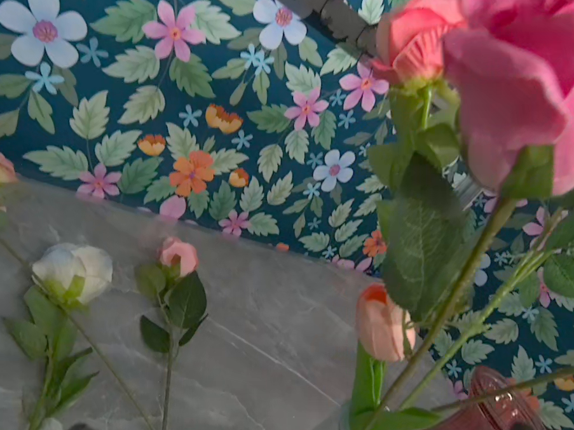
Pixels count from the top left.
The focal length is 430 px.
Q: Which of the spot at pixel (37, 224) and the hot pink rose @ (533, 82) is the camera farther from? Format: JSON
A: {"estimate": "spot at pixel (37, 224)"}
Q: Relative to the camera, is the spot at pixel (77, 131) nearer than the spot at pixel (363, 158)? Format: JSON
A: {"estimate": true}
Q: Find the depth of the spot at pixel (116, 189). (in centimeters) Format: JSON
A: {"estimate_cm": 66.0}
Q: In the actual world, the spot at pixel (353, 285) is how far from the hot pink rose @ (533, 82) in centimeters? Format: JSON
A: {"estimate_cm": 83.8}
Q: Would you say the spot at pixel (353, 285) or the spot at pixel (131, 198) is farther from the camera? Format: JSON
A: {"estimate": "spot at pixel (353, 285)"}
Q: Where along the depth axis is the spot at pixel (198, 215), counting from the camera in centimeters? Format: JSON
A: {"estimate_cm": 74.6}
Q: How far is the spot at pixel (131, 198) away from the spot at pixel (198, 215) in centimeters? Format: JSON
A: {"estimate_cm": 11.6}
